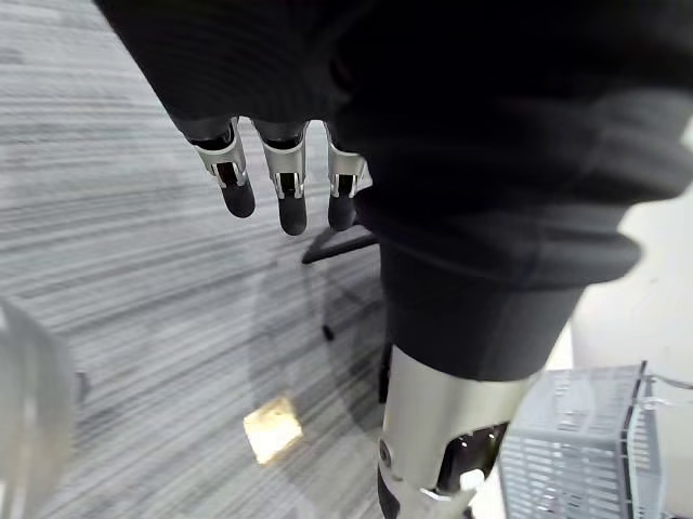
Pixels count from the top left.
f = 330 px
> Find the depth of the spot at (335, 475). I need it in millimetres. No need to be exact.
In this image, the depth of the spot at (335, 475) is roughly 772 millimetres.
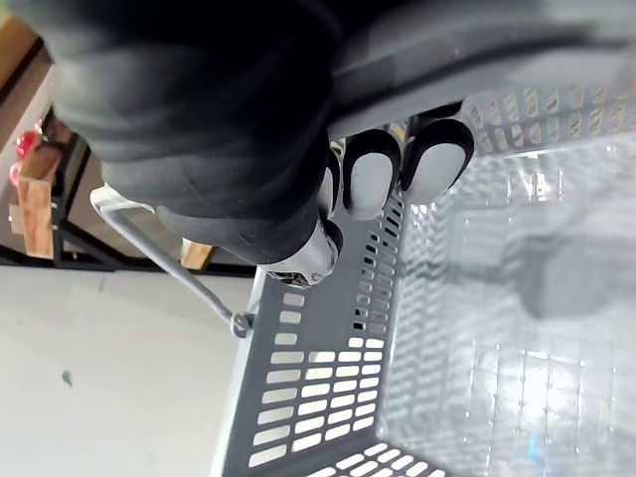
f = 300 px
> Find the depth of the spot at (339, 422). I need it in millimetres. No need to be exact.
In this image, the depth of the spot at (339, 422) is roughly 277 millimetres.
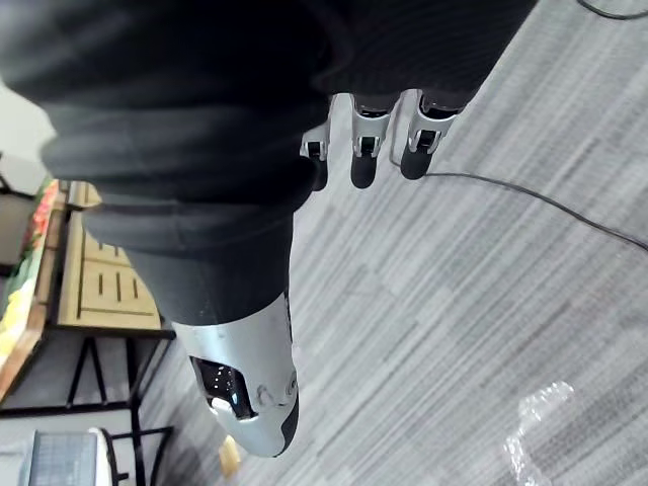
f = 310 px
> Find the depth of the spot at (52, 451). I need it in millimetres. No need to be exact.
In this image, the depth of the spot at (52, 451) is roughly 1034 millimetres.
